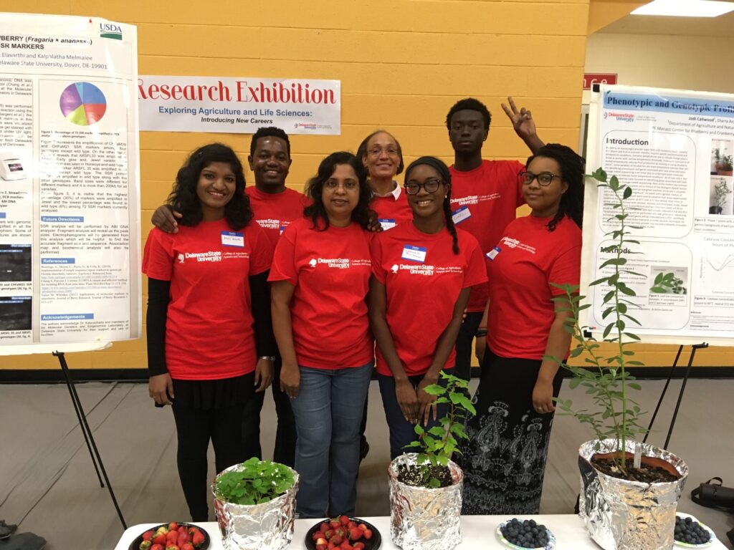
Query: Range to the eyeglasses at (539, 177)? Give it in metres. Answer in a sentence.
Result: Its depth is about 2.04 m.
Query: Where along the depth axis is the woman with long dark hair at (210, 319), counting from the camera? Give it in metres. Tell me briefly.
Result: Approximately 2.05 m.
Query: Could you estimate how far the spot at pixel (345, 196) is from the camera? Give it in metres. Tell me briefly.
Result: Roughly 2.04 m from the viewpoint.
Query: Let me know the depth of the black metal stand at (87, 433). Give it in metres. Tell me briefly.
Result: Roughly 2.42 m from the viewpoint.
